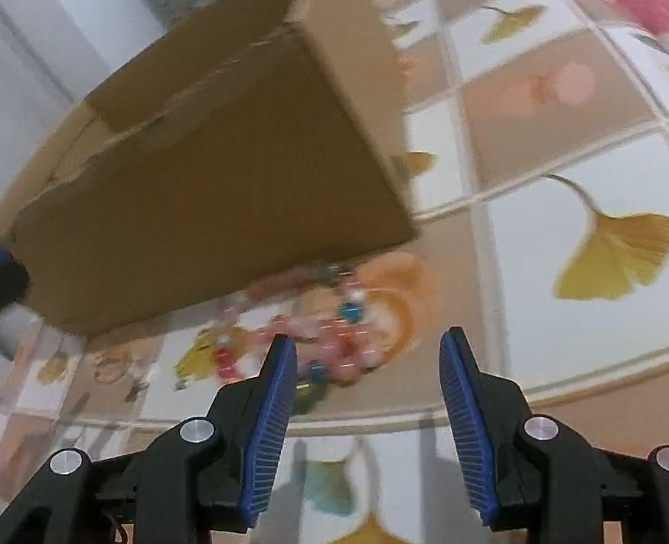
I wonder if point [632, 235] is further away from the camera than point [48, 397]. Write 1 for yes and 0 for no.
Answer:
0
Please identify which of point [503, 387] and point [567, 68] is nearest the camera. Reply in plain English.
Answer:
Comparing point [503, 387] with point [567, 68], the nearer to the camera is point [503, 387].
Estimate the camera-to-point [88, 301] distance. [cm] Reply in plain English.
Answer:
The camera is separated from point [88, 301] by 26.3 cm.
